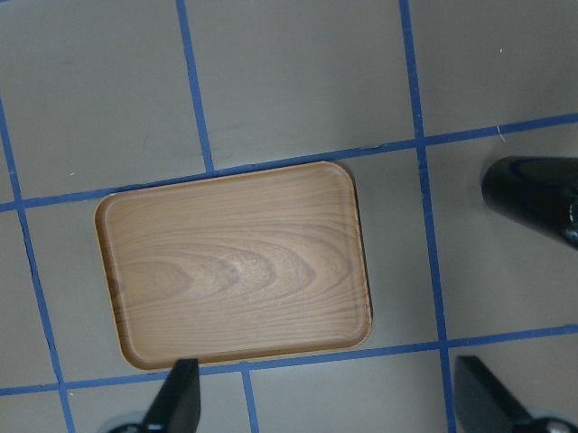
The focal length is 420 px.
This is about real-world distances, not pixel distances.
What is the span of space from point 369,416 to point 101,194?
0.425 metres

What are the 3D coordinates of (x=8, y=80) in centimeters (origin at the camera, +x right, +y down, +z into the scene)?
(-33.7, -16.0, 49.3)

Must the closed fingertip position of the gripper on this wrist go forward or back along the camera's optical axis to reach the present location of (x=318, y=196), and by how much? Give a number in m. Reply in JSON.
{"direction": "forward", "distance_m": 0.321}

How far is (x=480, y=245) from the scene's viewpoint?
0.479m

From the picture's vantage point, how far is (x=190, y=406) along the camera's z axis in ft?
0.443

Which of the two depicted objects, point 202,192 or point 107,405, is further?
point 107,405

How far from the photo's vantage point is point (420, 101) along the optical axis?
0.463 metres

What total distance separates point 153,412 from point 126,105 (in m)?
0.443

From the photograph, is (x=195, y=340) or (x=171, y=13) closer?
(x=171, y=13)

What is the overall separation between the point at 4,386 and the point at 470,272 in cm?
60.9

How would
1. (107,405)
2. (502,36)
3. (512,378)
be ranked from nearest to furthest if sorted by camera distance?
(502,36) → (512,378) → (107,405)

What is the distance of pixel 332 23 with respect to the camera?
0.458 m

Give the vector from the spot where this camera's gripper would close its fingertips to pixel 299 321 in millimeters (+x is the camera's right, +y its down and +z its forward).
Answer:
(-4, 69, 343)

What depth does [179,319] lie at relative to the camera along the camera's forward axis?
51.4 cm

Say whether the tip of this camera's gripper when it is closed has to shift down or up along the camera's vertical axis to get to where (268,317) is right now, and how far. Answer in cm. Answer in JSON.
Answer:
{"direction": "down", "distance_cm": 6.6}

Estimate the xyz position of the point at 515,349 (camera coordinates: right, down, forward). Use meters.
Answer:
(0.263, 0.159, 0.493)

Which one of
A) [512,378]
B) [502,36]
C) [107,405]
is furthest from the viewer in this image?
[107,405]

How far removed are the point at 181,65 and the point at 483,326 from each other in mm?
464

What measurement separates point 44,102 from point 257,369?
41.1cm

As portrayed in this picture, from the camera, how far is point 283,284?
49.9 centimetres

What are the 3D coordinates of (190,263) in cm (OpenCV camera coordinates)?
(-12.4, 5.8, 50.4)

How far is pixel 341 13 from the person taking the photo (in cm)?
45.7

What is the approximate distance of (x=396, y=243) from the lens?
1.593ft

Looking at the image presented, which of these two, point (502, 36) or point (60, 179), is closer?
point (502, 36)

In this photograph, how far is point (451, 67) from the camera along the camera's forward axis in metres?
0.456

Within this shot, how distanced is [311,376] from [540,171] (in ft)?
1.118

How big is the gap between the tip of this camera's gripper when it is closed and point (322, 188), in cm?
33.3
